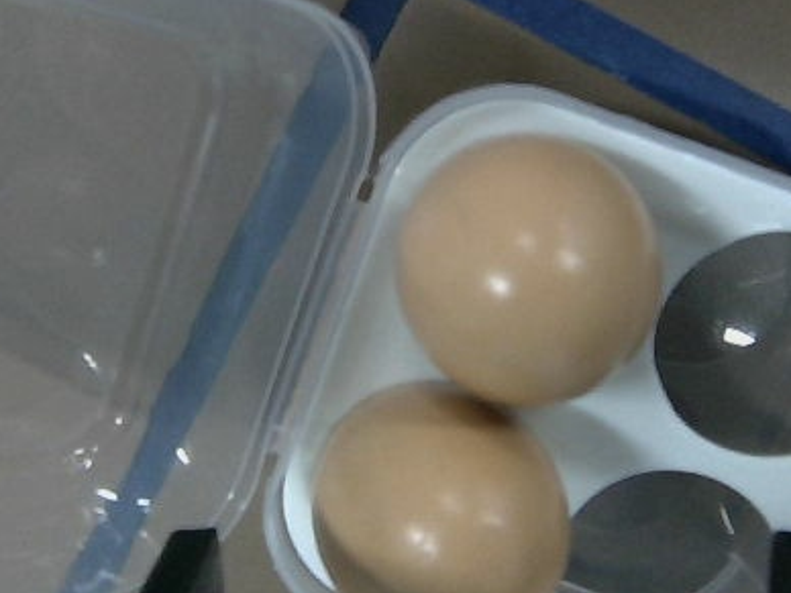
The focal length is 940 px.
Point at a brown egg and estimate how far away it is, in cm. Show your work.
Location: (439, 496)
Opposite edges: (322, 460), (555, 582)
Size in the image = √((555 − 322)² + (582 − 460)²) = 263 px
True size ≈ 4.2 cm
Distance from the camera = focal length × true size / size in the image = 940 × 4.2 / 263 = 15.0 cm
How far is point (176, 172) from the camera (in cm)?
19.0
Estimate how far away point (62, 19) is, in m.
0.18
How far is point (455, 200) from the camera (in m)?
0.14
